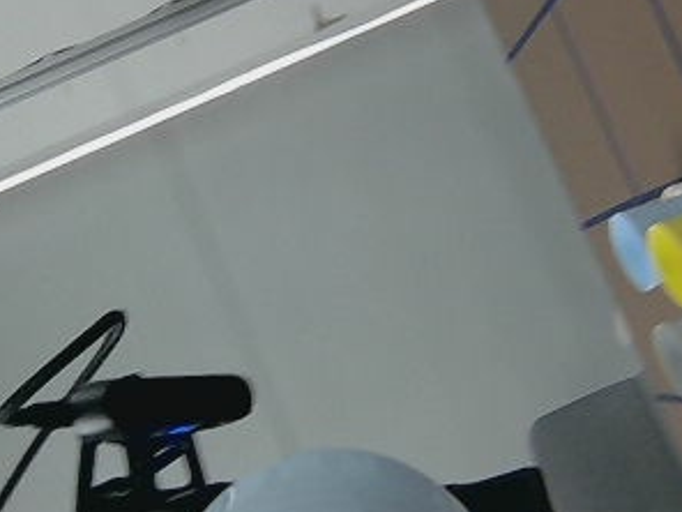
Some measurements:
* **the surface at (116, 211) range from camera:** 252.5 cm
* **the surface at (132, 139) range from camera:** 253.6 cm
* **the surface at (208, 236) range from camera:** 253.0 cm
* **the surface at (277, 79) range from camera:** 255.9 cm
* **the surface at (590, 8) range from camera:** 109.6 cm
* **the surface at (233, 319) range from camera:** 252.2 cm
